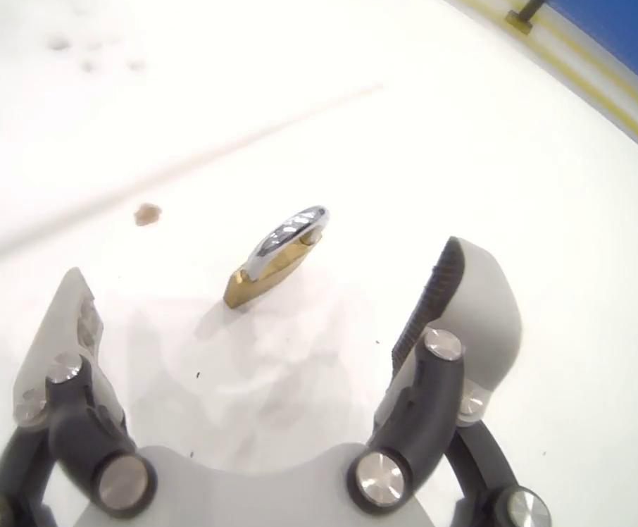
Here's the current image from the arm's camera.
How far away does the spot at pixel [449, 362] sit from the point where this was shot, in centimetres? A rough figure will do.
Roughly 7 cm from the viewpoint.
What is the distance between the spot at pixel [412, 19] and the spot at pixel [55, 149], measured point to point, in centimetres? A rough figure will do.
Straight line: 30 cm.
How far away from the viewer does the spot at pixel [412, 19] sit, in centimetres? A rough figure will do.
Roughly 30 cm from the viewpoint.
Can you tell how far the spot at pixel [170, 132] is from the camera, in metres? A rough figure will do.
It's roughly 0.18 m from the lens.
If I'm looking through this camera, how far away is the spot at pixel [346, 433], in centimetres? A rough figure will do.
The spot at pixel [346, 433] sits about 16 cm away.
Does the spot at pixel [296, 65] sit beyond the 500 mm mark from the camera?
no
